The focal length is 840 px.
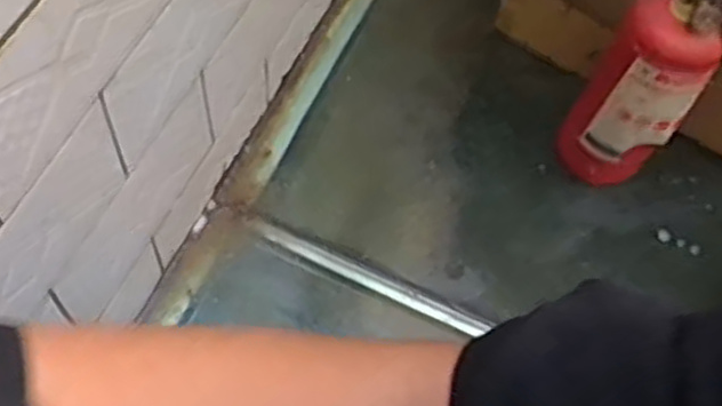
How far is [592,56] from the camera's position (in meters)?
1.19

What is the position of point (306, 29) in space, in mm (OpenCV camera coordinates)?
(-79, -249, 1195)

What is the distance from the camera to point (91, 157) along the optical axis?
72.7cm

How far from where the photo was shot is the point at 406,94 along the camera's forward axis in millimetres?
1211

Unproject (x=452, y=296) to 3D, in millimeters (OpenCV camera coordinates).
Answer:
(114, 118, 1078)

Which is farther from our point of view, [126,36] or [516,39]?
[516,39]

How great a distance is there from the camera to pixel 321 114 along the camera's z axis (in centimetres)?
120.4

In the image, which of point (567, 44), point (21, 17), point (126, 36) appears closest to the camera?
point (21, 17)

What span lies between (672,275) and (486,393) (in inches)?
34.43

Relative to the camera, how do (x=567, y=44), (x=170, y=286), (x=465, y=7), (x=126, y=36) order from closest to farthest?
(x=126, y=36) → (x=170, y=286) → (x=567, y=44) → (x=465, y=7)

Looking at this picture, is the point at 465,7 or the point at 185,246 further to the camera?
the point at 465,7

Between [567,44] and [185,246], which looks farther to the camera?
[567,44]

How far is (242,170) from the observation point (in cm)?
112.1

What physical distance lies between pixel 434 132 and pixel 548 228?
20.2cm

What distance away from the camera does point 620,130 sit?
105.4cm

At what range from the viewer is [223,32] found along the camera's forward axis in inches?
35.88

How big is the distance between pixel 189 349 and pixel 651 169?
3.103 feet

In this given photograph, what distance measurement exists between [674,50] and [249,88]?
496 mm

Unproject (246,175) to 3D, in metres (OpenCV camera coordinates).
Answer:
(-0.156, -0.037, 1.119)

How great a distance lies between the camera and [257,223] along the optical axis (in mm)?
1086

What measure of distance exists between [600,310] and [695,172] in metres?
0.90

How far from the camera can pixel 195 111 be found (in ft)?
3.03

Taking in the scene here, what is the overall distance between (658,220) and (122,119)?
728 millimetres
